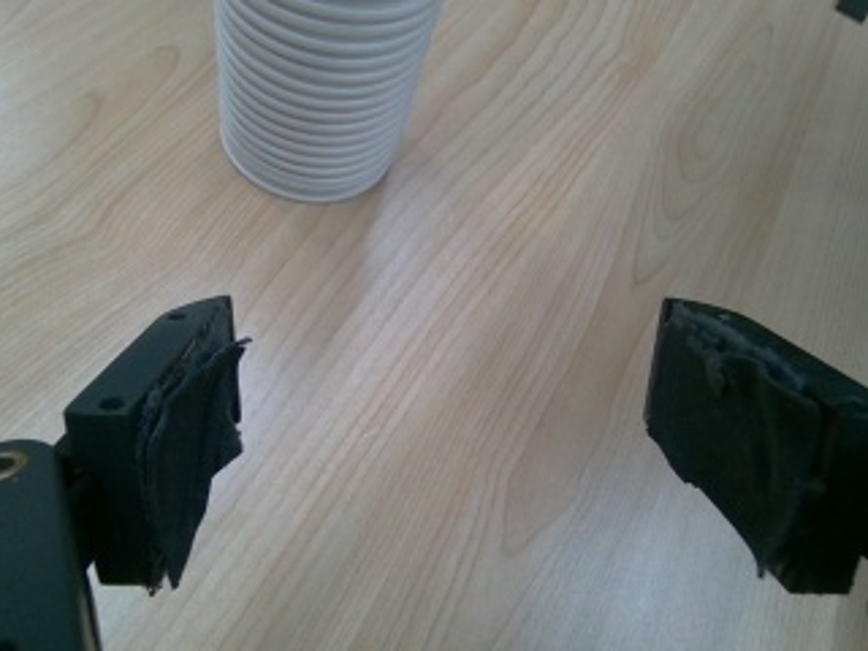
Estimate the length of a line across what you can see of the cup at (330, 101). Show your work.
Actual span ≈ 6.8 cm
Endpoints: (221, 101), (410, 101)
Span in the image = 410 − 221 = 189 px
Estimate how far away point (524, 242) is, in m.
0.244
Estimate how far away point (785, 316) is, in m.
0.255
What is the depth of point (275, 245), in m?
0.219
